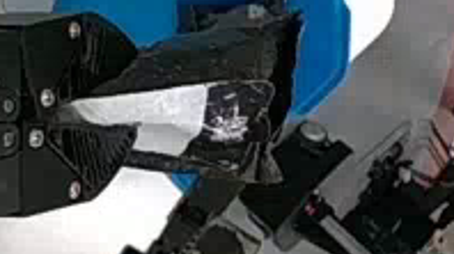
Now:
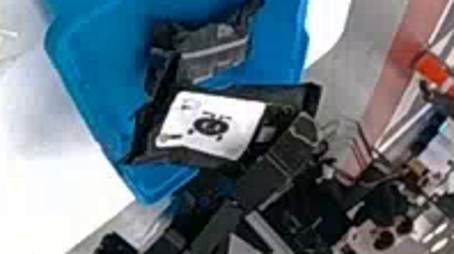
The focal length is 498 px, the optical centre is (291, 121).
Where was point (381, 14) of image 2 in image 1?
[442, 6]
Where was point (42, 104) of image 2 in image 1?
hidden
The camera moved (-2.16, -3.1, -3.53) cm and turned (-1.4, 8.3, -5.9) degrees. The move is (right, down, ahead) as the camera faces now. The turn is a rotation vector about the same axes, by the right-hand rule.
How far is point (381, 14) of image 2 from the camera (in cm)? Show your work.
Match in image 1: (442, 6)
Lens distortion: small
With the camera's turn undone = (442, 6) rotated by (1.4, -8.3, 5.9) degrees = (378, 9)
Shift in y = 9 − 14 = -5 px, too small to triangulate
Depth by eye ≈ 334.1 cm
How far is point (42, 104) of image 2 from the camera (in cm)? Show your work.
Match in image 1: hidden, so can't triangulate
Depth by eye ≈ 42.1 cm
